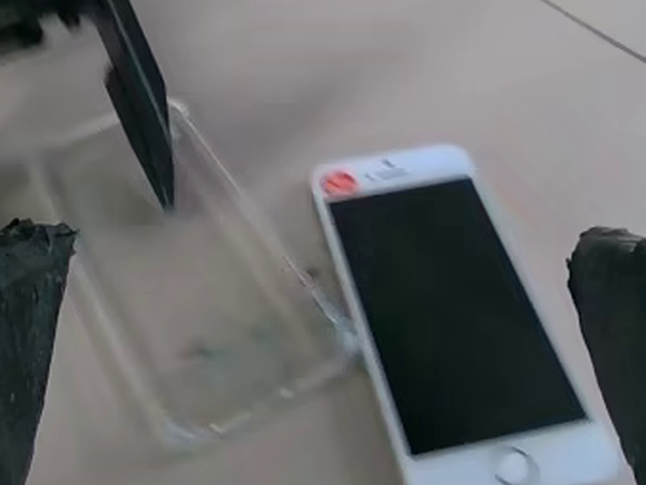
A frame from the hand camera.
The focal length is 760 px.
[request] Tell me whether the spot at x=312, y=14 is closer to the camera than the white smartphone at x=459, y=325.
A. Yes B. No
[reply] B
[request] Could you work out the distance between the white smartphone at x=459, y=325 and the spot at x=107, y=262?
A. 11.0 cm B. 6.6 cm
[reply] A
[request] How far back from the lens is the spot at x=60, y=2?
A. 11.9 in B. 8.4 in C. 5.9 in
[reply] B
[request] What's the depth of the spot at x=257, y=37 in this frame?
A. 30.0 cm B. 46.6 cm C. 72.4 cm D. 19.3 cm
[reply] A
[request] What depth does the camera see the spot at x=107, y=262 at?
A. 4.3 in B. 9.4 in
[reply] B
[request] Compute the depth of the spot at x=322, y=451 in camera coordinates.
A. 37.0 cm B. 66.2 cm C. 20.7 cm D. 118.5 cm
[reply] C
